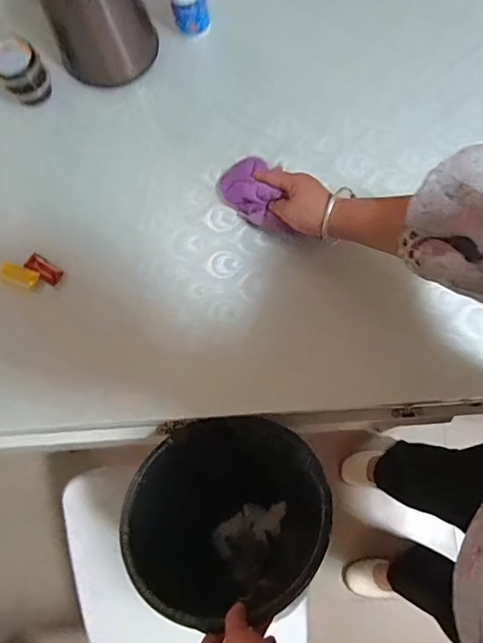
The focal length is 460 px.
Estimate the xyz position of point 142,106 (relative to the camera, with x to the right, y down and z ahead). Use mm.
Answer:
(-144, -317, 741)

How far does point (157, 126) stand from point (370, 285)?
403 mm

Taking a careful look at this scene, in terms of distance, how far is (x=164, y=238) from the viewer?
0.670 meters

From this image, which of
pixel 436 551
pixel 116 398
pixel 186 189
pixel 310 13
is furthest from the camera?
pixel 436 551

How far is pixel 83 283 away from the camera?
25.58 inches

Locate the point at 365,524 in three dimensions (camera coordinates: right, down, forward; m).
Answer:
(0.345, 0.568, 1.207)

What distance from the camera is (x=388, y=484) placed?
1100 millimetres

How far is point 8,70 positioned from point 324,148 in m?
0.455

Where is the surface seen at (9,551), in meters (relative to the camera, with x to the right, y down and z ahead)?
(-0.597, 0.600, 1.185)

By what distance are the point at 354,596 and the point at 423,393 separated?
824 mm

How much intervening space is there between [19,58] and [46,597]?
119.7cm

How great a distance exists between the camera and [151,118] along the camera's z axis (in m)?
0.738

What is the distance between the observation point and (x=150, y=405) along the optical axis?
59.6 cm

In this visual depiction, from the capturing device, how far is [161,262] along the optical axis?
656 millimetres

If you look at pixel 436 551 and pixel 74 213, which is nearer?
pixel 74 213

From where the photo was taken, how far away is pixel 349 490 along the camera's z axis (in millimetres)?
1232

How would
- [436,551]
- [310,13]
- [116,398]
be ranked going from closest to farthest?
[116,398] < [310,13] < [436,551]

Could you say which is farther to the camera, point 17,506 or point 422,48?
point 17,506

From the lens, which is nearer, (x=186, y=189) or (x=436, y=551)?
(x=186, y=189)

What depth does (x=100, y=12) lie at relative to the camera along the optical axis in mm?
675

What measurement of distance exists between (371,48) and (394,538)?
3.692ft

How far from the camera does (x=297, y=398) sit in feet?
1.959

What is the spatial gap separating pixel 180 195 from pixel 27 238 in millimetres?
218
